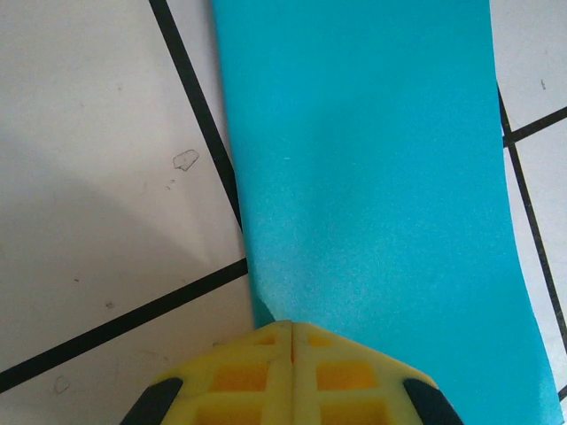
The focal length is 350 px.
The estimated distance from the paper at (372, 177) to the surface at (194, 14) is 2.3 inches.
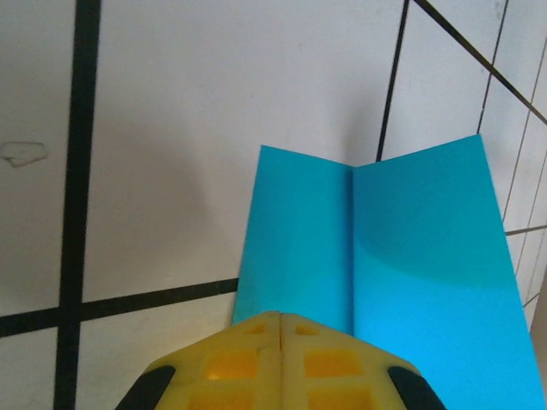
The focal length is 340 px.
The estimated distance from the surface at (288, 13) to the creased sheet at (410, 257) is 3.1 inches.
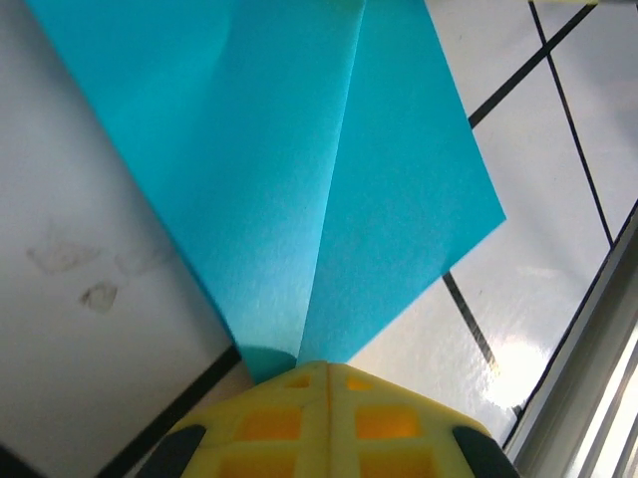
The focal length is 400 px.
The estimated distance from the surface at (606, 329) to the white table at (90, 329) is 8.3 inches.
